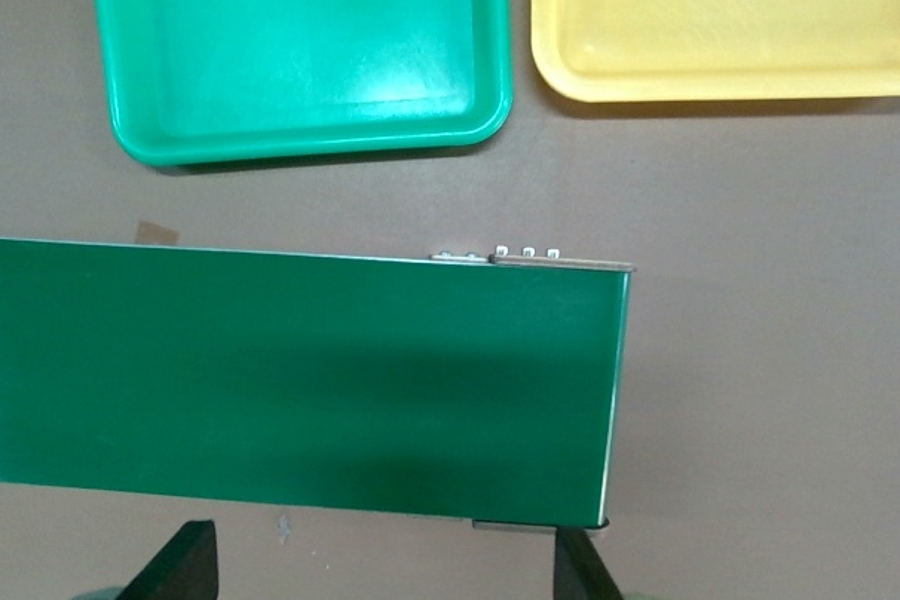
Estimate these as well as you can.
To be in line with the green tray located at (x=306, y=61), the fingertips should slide 6.6 centimetres left.
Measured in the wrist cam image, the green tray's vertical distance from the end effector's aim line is 20.9 centimetres up.
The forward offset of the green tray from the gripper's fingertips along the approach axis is 23.3 centimetres.
